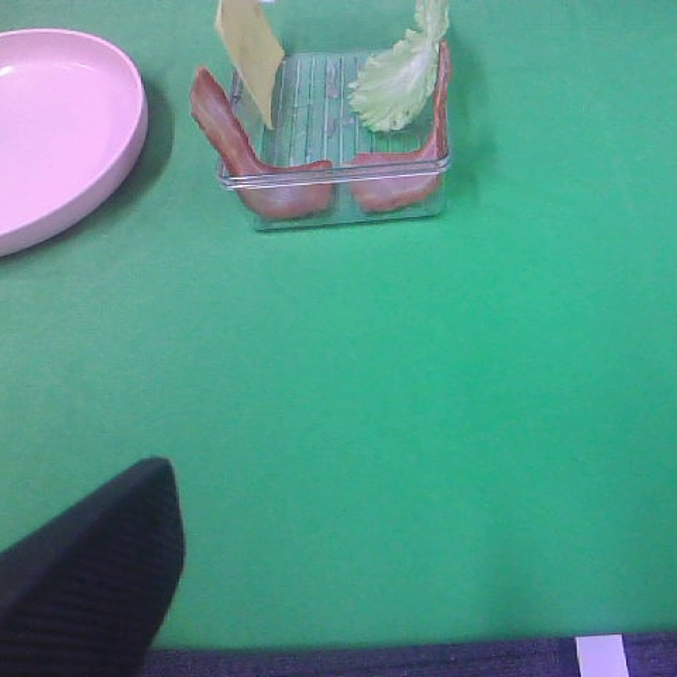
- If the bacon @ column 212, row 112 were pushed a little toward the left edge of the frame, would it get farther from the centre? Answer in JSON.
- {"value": "yes"}
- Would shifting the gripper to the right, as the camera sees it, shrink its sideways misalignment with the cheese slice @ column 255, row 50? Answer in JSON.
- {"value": "no"}
